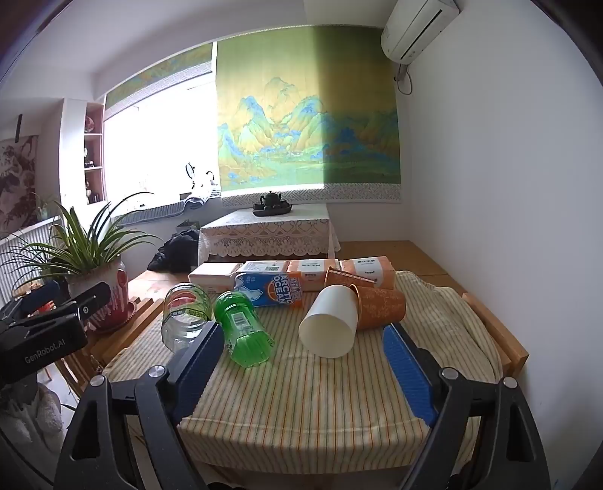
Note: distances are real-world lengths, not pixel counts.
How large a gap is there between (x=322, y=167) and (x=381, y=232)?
707 millimetres

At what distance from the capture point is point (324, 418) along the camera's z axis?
20.8 centimetres

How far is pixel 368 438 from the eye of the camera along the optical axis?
6.92 inches

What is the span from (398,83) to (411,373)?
2063 mm

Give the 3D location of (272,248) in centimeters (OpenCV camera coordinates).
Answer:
(-15.5, -6.1, 119.1)

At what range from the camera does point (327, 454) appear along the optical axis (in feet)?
0.56

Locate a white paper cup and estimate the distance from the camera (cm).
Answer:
[330,324], 28.0 cm

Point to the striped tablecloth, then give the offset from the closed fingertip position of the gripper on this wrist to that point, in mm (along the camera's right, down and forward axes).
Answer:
[302,407], offset (-2, 129, 95)

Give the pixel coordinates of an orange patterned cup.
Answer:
(381,307)

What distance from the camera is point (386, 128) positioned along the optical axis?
4.938ft

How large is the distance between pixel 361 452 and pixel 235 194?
6.097 ft

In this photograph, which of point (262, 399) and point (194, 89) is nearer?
point (262, 399)

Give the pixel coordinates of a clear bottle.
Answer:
[185, 317]

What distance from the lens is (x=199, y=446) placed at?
0.18 m

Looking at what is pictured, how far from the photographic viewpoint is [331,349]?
292 millimetres

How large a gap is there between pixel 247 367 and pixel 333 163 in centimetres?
165.4

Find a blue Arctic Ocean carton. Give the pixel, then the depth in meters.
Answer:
(270, 290), 0.406 meters

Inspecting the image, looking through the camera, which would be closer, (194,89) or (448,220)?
(448,220)

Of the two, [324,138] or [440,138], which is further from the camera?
[324,138]

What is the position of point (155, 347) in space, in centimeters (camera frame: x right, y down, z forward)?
(-24.6, 14.5, 31.1)

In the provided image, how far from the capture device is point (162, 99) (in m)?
2.00

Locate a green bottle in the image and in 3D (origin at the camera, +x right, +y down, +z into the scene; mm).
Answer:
(243, 332), at (-74, 90, 276)

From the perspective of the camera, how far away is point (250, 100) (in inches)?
58.40
